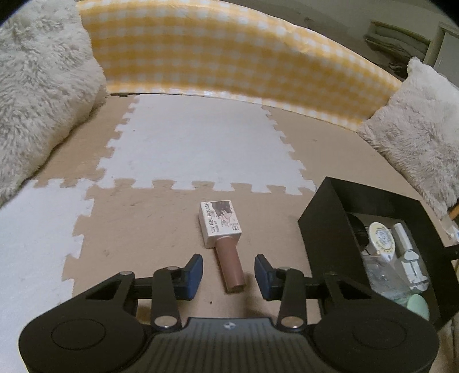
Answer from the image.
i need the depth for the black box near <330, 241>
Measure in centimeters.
Somewhere near 17.2 centimeters.
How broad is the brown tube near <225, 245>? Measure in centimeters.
That'd be about 1.6 centimeters.
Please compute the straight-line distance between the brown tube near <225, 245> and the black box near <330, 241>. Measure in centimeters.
roughly 9.2 centimeters
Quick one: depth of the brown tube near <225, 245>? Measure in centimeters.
Roughly 17.7 centimeters.
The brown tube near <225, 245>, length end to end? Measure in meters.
Roughly 0.046 meters.
